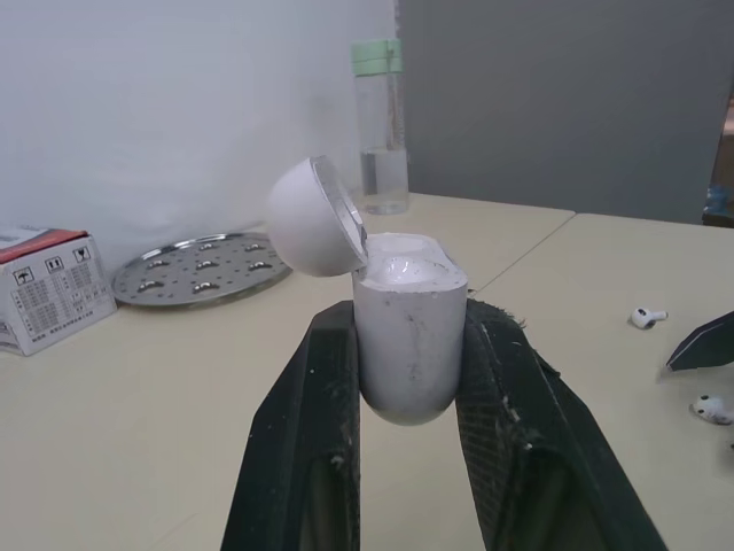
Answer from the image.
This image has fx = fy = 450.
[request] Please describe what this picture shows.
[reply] A dark gripper holds an open white earbud case above a pale tabletop, on which there are two loose earbuds, a round metal tray, a printed box and a clear bottle with a green cap.
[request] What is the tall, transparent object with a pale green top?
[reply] It is a bottle.
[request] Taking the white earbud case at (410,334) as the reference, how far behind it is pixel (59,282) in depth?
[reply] Measured from the camera, pixel (59,282) sits behind the white earbud case at (410,334) by 13.4 inches.
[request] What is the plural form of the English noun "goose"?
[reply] The plural form of "goose" is "geese".
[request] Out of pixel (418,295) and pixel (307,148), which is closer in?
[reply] Between pixel (418,295) and pixel (307,148), the lens is nearest to pixel (418,295).
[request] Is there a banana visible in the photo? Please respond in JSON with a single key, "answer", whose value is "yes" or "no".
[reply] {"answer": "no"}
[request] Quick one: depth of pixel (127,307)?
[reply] In this image, the depth of pixel (127,307) is roughly 18.6 inches.
